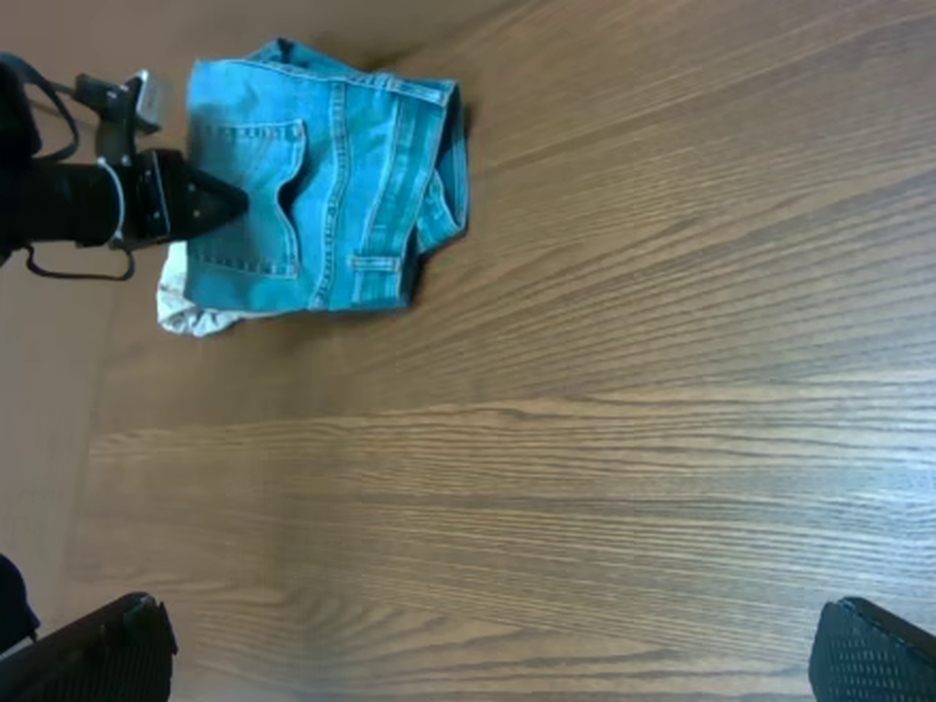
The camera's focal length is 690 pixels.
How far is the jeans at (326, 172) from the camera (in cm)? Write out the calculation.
Actual size ≈ 22.4 cm
Edges: (325, 310), (328, 59)
Size in pixels = sqrt((328 - 325)^2 + (310 - 59)^2) = 251 px
Depth = focal length * actual size / size in pixels = 690 * 22.4 / 251 = 61.6 cm
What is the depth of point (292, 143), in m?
0.60
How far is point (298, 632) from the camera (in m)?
0.61
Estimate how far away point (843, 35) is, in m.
0.44
